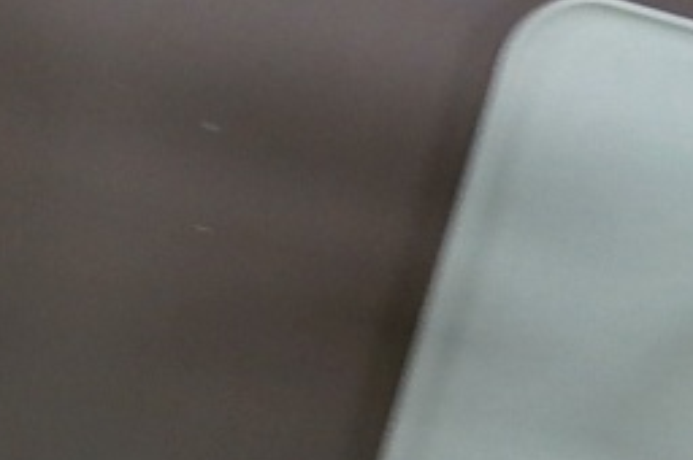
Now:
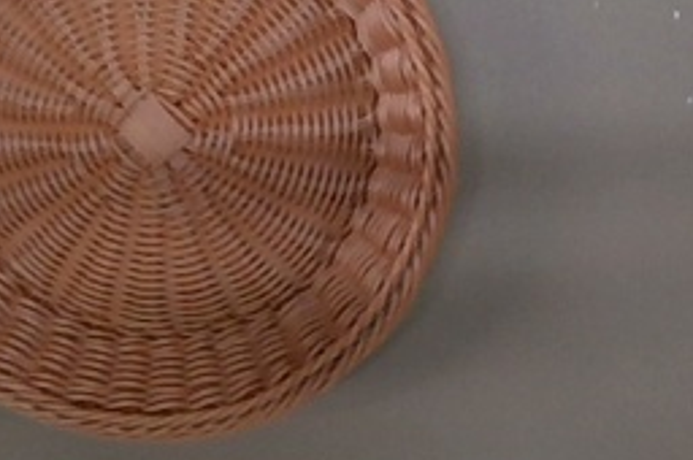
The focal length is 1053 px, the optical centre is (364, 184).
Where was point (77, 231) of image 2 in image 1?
out of view
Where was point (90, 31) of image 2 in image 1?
out of view
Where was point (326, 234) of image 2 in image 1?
out of view
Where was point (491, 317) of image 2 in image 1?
out of view
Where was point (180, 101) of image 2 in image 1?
out of view
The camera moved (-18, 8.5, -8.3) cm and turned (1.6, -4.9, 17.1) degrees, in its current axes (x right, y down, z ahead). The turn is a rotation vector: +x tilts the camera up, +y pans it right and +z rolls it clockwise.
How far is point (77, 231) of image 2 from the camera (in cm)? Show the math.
Match in image 1: out of view, so can't triangulate
Depth: about 52.8 cm
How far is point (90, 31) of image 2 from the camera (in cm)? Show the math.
Match in image 1: out of view, so can't triangulate
Depth: about 50.7 cm
